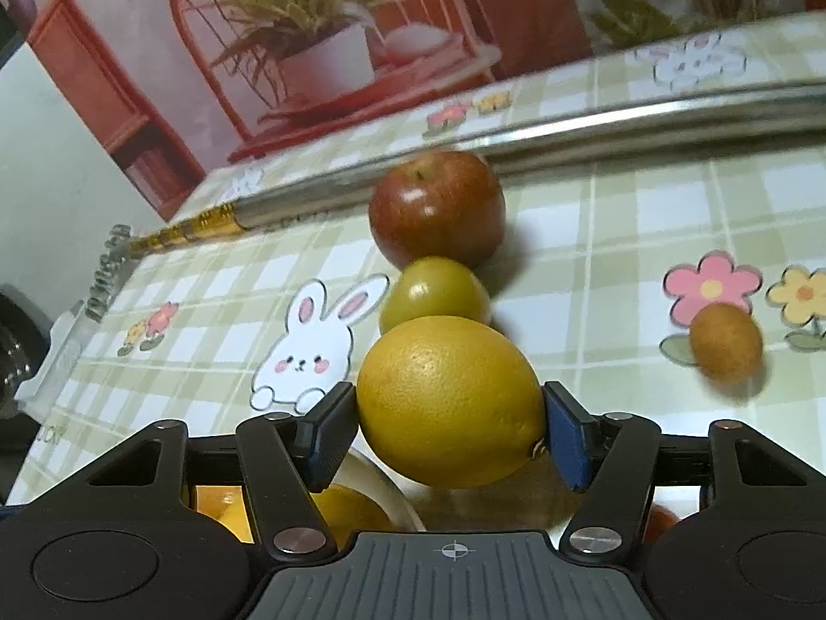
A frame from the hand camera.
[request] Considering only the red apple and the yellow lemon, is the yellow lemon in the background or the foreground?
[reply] The foreground
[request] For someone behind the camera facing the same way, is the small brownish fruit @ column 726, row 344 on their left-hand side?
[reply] No
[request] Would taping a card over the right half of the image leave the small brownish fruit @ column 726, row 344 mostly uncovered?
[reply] No
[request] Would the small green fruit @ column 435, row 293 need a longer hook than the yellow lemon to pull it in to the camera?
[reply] Yes
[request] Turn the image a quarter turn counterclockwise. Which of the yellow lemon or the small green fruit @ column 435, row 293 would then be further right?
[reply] The yellow lemon
